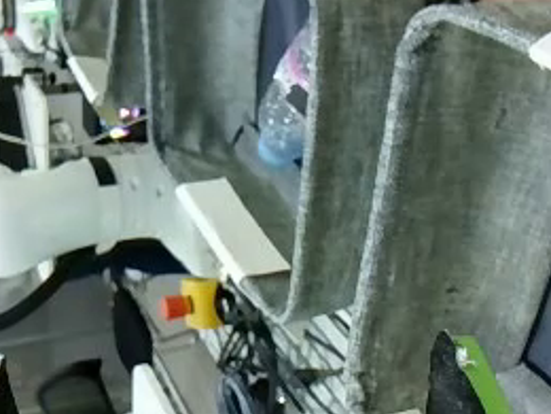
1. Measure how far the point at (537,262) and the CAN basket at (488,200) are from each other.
approx. 1.6 inches
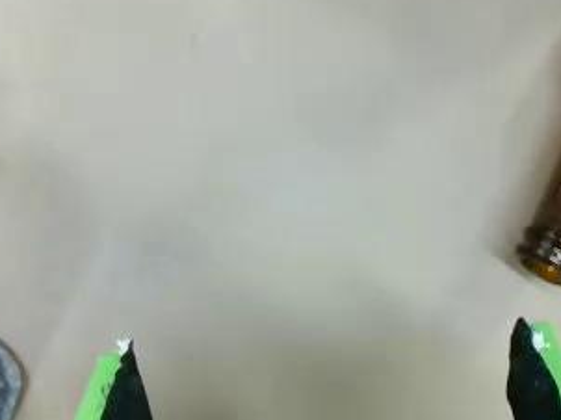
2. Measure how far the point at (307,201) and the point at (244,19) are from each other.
approx. 3.0 inches
